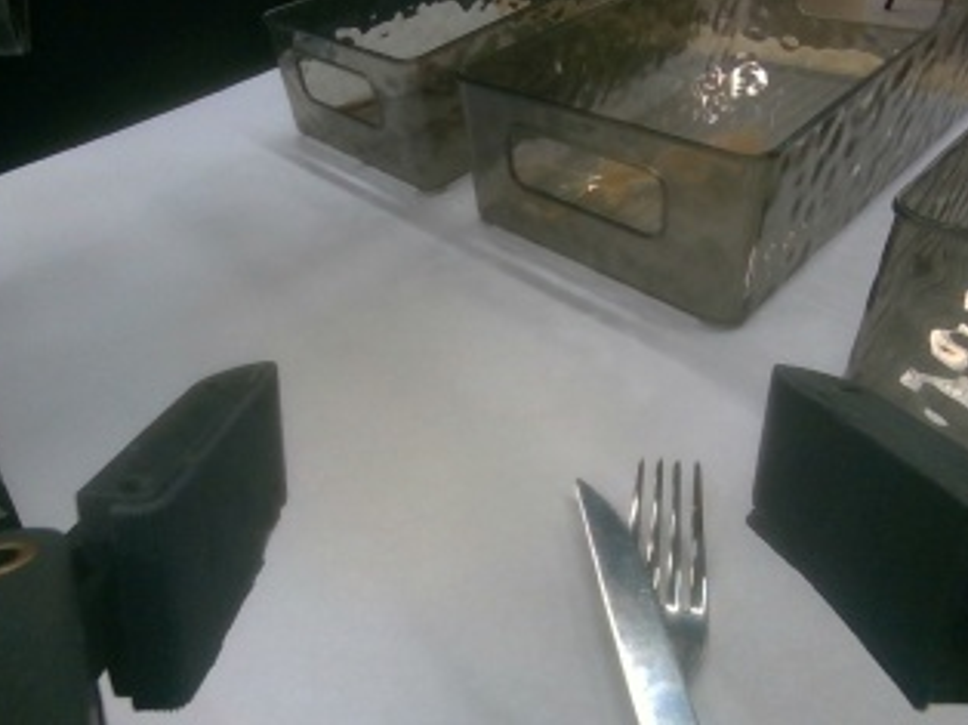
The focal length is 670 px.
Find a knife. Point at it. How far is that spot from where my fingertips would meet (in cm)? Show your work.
Where the fingertips would meet: pixel (511, 406), depth ≈ 11.2 cm
Knife: pixel (648, 655), depth ≈ 17.9 cm
Ahead = object depth - fingertip depth = 17.9 - 11.2 = 6.7 cm
Right of the fingertips ≈ 4.2 cm
Down from the fingertips ≈ 7.2 cm
Distance = √(ahead² + right² + down²) = √(6.7² + 4.2² + 7.2²) = 10.7 cm
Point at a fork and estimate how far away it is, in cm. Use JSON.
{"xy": [673, 559], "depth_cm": 20.1}
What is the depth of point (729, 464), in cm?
22.5
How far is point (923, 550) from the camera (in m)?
0.07
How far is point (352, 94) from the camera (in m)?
0.38
